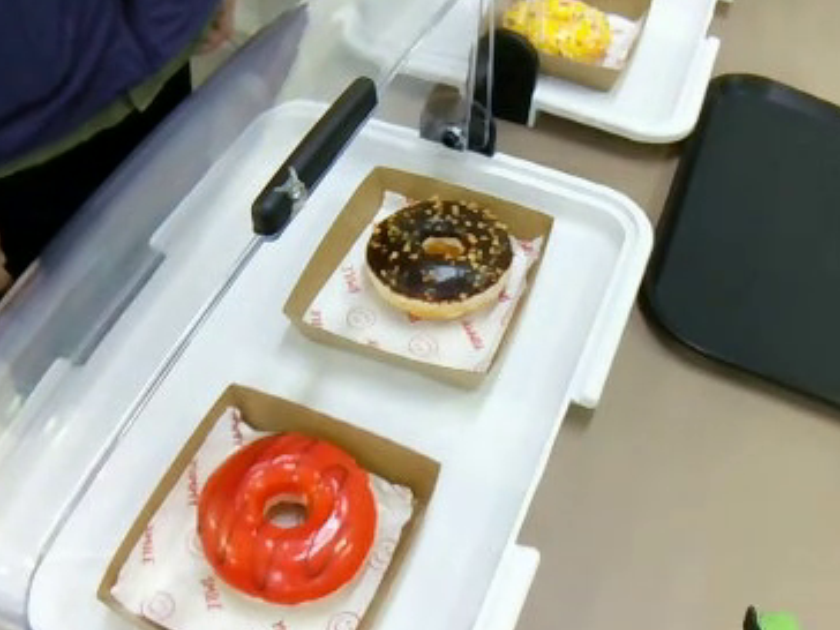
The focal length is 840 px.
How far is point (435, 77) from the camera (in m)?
0.545
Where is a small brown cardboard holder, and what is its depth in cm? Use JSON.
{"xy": [393, 462], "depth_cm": 44.5}
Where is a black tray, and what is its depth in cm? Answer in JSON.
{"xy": [813, 255], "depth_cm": 58.9}
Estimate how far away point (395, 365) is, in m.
0.504
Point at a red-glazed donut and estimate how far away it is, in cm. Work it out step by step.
Location: (275, 564)
Edge pixels: (199, 519), (375, 519)
Apparent size = 375 - 199 = 176 px
Physical size: about 8.9 cm
Depth = focal length * physical size / apparent size = 840 * 8.9 / 176 = 42.5 cm
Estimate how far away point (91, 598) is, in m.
0.412
